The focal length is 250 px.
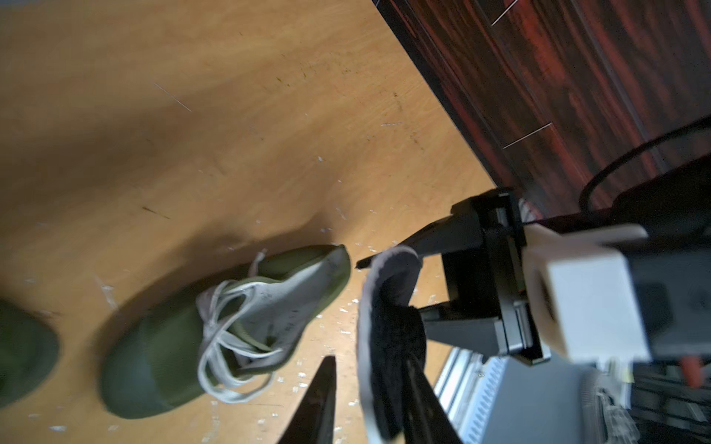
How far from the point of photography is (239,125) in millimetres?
356

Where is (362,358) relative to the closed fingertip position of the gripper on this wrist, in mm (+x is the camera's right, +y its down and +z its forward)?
(0, -8, -11)

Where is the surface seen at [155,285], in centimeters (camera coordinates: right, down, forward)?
(-22.7, 6.3, 27.3)

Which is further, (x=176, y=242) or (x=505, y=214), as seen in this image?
(x=176, y=242)

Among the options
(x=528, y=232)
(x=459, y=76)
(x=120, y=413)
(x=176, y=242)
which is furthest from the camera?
(x=459, y=76)

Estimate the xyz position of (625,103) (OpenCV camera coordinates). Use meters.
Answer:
(0.479, -0.206, 0.453)

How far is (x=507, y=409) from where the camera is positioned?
49.3 centimetres

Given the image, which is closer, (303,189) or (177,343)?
(177,343)

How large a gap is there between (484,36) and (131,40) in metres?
0.599

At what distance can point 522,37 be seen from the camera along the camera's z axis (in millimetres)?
481

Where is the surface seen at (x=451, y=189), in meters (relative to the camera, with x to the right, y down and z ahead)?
(0.202, -0.072, 0.563)

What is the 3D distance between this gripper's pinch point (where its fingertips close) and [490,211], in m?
0.125

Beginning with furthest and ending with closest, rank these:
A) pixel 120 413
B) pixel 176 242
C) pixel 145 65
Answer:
pixel 145 65 > pixel 176 242 > pixel 120 413

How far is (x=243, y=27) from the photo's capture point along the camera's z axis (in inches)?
15.45

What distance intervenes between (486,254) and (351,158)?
0.327 meters

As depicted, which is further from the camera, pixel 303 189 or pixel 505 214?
pixel 303 189

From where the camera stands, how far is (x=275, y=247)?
34.5 centimetres

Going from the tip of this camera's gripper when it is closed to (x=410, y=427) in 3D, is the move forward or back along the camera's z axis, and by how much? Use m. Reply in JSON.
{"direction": "back", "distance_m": 0.032}

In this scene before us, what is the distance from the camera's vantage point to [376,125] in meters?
0.491

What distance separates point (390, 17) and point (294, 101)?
35.5 centimetres

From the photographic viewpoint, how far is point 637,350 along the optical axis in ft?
0.250

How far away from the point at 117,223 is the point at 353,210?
29.3cm

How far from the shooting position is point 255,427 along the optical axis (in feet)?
0.956

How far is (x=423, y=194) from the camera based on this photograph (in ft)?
1.689

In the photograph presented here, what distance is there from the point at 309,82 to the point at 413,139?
0.766ft

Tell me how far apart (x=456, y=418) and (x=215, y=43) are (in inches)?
26.79

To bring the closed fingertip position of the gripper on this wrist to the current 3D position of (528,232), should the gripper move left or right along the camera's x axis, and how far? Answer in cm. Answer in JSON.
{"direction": "right", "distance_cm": 10.4}
